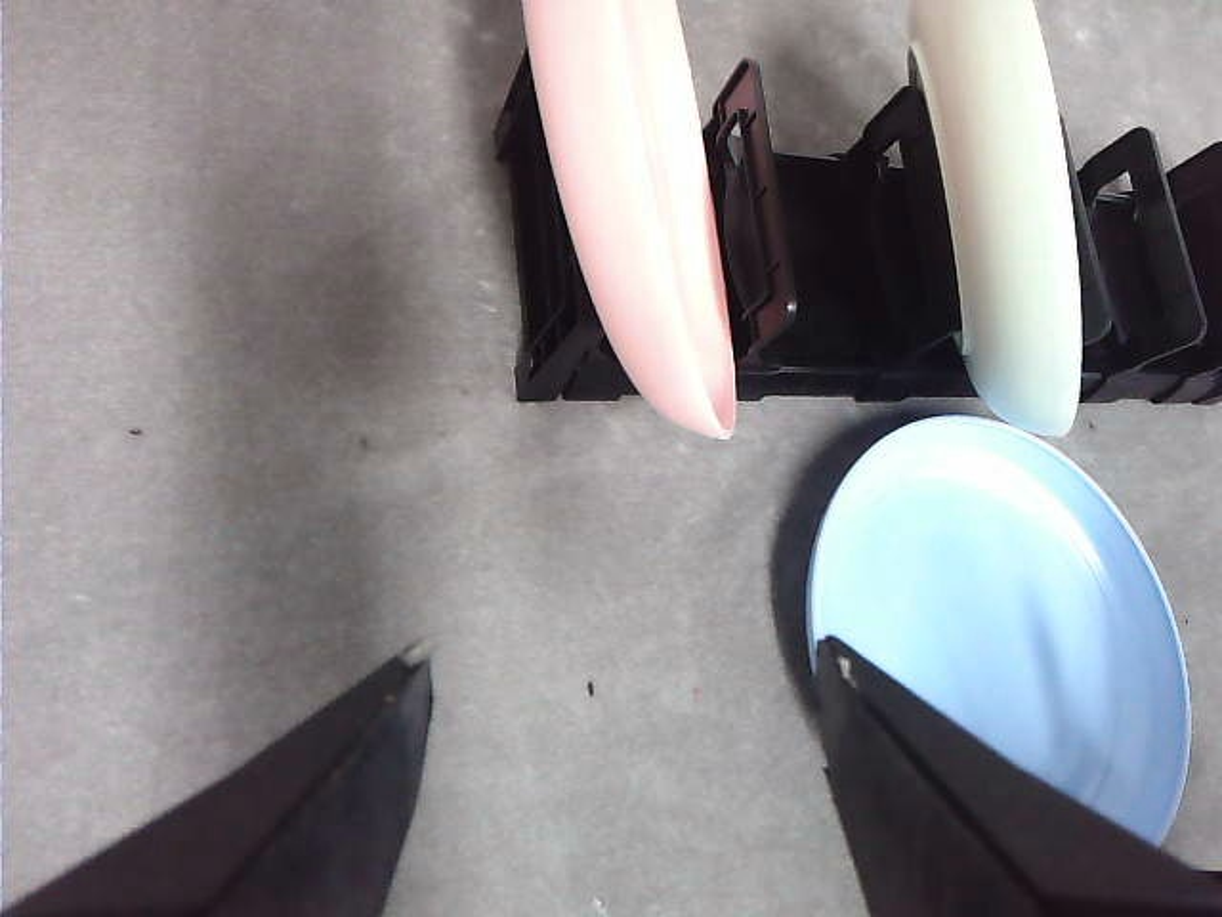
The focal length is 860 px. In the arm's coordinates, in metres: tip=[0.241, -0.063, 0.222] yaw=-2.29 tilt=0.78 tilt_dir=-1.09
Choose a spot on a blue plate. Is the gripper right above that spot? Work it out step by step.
Blue plate: pixel (993, 612)
Going straight down, the gripper lands at: (438, 740)
Gap right in the picture ≈ 0.245 m
Gap up in the picture ≈ 0.057 m
Picture right, in the arm's axes = (cos(yaw), sin(yaw)) = (cos(-2.29), sin(-2.29)) = (-0.659, -0.752)
Picture up, in the arm's axes = (-sin(yaw), cos(yaw)) = (0.752, -0.659)
Move = gap right · picture right + gap up · picture up = 0.245 · (-0.659, -0.752) + 0.057 · (0.752, -0.659) = (-0.119, -0.222) m
New position = tip + move = (0.241, -0.063) + (-0.119, -0.222) = (0.122, -0.285) m
Distance to move = √((-0.119)² + (-0.222)²) = 0.252 m
Lined up (within 0.02 m)? 0.252 ≥ 0.02, so no
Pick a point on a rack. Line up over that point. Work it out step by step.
Rack: pixel (841, 247)
Going straight down, the gripper lands at: (438, 740)
Gap right in the picture ≈ 0.168 m
Gap up in the picture ≈ 0.219 m
Picture right, in the arm's axes = (cos(yaw), sin(yaw)) = (cos(-2.29), sin(-2.29)) = (-0.659, -0.752)
Picture up, in the arm's axes = (-sin(yaw), cos(yaw)) = (0.752, -0.659)
Move = gap right · picture right + gap up · picture up = 0.168 · (-0.659, -0.752) + 0.219 · (0.752, -0.659) = (0.054, -0.271) m
New position = tip + move = (0.241, -0.063) + (0.054, -0.271) = (0.295, -0.334) m
Distance to move = √(0.054² + (-0.271)²) = 0.276 m
Lined up before the move (within 0.02 m)? 0.276 ≥ 0.02, so no
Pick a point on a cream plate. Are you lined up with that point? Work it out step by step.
Cream plate: pixel (1001, 213)
Going straight down, the gripper lands at: (438, 740)
Gap right in the picture ≈ 0.147 m
Gap up in the picture ≈ 0.153 m
Picture right, in the arm's axes = (cos(yaw), sin(yaw)) = (cos(-2.29), sin(-2.29)) = (-0.659, -0.752)
Picture up, in the arm's axes = (-sin(yaw), cos(yaw)) = (0.752, -0.659)
Move = gap right · picture right + gap up · picture up = 0.147 · (-0.659, -0.752) + 0.153 · (0.752, -0.659) = (0.018, -0.211) m
New position = tip + move = (0.241, -0.063) + (0.018, -0.211) = (0.259, -0.274) m
Distance to move = √(0.018² + (-0.211)²) = 0.212 m
Lined up (within 0.02 m)? 0.212 ≥ 0.02, so no
